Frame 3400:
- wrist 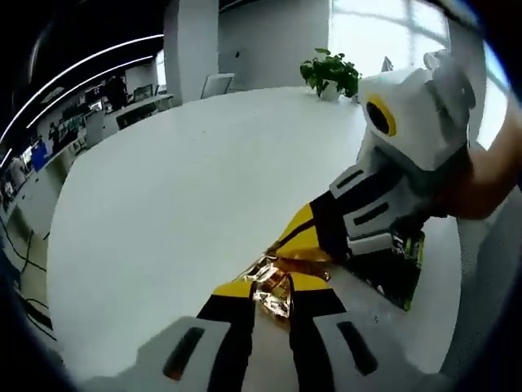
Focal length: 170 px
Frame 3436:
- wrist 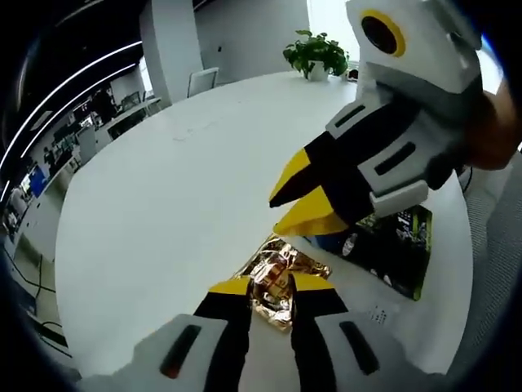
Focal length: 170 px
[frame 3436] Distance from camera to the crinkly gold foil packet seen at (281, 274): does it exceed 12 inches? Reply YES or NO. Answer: NO.
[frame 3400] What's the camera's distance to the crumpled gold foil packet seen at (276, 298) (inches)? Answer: ~4.9 inches.
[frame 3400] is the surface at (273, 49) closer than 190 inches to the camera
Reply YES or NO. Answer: YES.
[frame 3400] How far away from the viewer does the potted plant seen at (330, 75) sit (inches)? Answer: ~28.3 inches.
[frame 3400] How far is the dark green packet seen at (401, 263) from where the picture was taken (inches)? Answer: ~5.2 inches.
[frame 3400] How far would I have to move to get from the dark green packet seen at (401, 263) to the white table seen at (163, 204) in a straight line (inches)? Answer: ~12.0 inches.
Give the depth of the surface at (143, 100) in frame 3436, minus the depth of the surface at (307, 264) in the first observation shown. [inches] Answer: 105.6 inches.
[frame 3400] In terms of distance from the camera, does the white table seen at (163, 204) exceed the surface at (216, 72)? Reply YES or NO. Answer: NO.
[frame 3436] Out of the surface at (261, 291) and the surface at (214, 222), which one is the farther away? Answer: The surface at (214, 222).
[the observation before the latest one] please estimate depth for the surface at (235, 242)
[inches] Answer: ~6.7 inches.
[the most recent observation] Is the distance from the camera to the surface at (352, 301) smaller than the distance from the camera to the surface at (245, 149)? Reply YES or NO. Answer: YES.
